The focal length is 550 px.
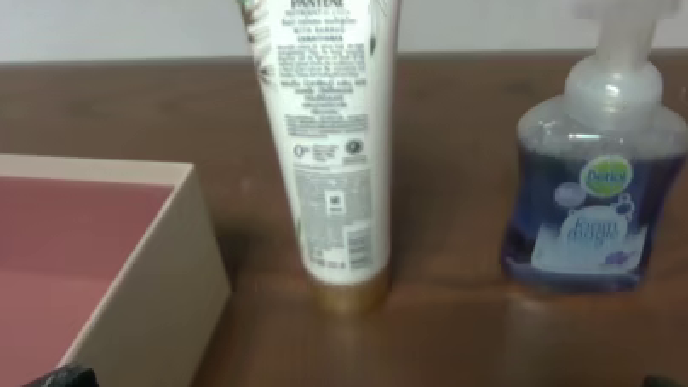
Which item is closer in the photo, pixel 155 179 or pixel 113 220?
pixel 155 179

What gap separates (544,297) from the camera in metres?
0.31

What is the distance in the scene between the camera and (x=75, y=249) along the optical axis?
33.2 centimetres

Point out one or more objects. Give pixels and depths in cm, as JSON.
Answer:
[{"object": "Pantene tube", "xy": [326, 98], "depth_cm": 23.8}, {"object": "soap bottle", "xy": [595, 166], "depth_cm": 25.5}]

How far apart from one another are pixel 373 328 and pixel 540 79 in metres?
0.33

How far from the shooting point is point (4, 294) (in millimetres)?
344

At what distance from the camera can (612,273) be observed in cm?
29.7

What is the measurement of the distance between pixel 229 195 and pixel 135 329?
0.628 feet

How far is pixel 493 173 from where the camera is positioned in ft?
1.34

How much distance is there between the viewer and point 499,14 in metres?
0.54

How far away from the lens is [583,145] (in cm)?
25.2

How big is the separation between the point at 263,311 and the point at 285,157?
10.2cm

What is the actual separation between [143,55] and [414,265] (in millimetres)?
428

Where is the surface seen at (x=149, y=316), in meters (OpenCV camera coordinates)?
(-0.084, 0.053, 0.238)

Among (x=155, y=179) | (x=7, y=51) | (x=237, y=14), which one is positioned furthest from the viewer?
(x=7, y=51)

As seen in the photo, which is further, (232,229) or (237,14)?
(237,14)

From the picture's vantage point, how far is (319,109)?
0.24m

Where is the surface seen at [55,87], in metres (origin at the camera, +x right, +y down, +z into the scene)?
(-0.299, -0.109, 0.583)
